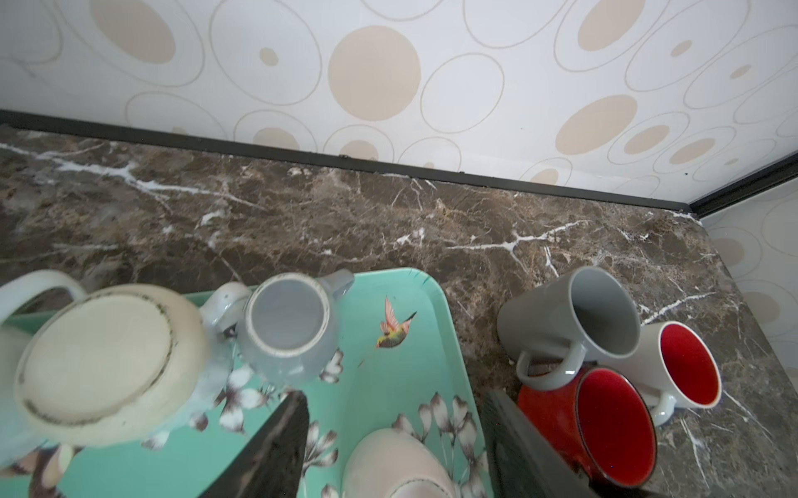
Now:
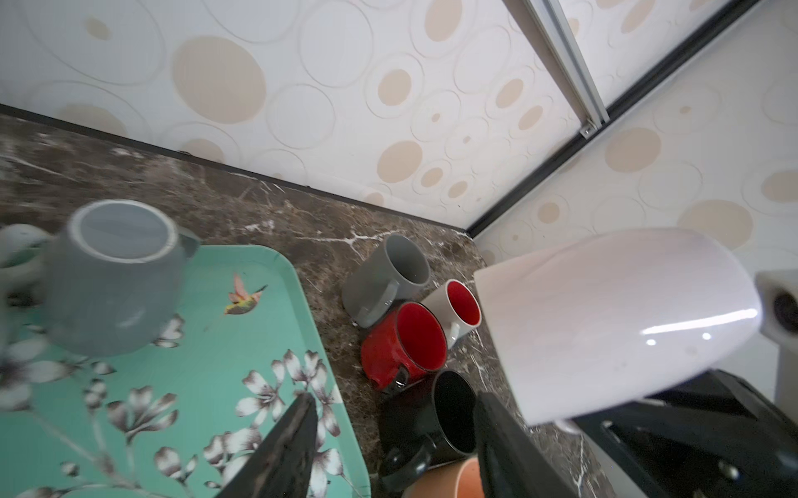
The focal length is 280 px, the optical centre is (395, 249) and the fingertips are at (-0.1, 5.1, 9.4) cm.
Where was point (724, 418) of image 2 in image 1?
out of view
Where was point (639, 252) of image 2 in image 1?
out of view
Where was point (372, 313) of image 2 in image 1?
[540, 375]
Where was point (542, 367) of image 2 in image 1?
out of view
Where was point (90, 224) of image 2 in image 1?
[261, 310]
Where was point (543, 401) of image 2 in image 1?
out of view
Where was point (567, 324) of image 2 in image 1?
out of view
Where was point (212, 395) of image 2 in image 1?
[364, 437]
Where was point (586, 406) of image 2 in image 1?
out of view
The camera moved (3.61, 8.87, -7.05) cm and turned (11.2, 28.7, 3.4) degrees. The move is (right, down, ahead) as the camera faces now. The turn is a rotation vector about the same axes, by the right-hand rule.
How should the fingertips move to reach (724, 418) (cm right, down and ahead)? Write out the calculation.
Match in image 1: out of view, so can't triangulate
Estimated depth ≈ 13.8 cm
Right of the camera ≈ 16.3 cm
Down from the camera ≈ 7.8 cm
Offset = (right, down, depth) - fingertips = (16.3, 7.8, 13.8) - (-0.1, 5.1, 9.4) = (16.4, 2.7, 4.4) cm
Is that point where the fingertips would close? no
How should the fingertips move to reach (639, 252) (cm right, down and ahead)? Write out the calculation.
Match in image 1: out of view, so can't triangulate
Estimated depth ≈ 12.6 cm
Right of the camera = (x - centre x) × depth / focal length = (639 - 395) × 12.6 / 280 = 11.0 cm
Down from the camera = (y - centre y) × depth / focal length = (252 - 249) × 12.6 / 280 = 0.1 cm
Offset = (right, down, depth) - fingertips = (11.0, 0.1, 12.6) - (-0.1, 5.1, 9.4) = (11.1, -5.0, 3.2) cm
Is that point where the fingertips would close? no
